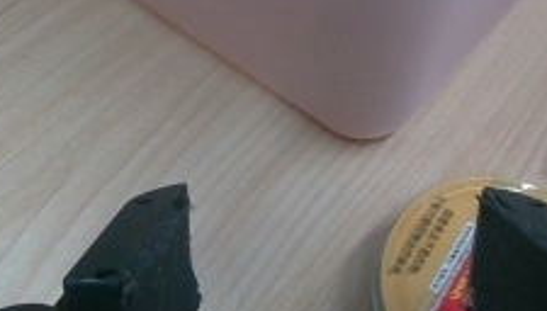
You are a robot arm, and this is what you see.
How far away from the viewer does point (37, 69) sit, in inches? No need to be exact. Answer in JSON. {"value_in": 9}
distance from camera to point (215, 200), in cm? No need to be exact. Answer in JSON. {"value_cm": 19}
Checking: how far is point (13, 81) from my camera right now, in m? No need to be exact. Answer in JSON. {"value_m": 0.22}
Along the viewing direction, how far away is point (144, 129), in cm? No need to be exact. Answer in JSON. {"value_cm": 21}
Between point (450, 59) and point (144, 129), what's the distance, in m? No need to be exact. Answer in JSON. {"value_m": 0.12}
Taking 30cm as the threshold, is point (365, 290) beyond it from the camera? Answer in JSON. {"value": false}
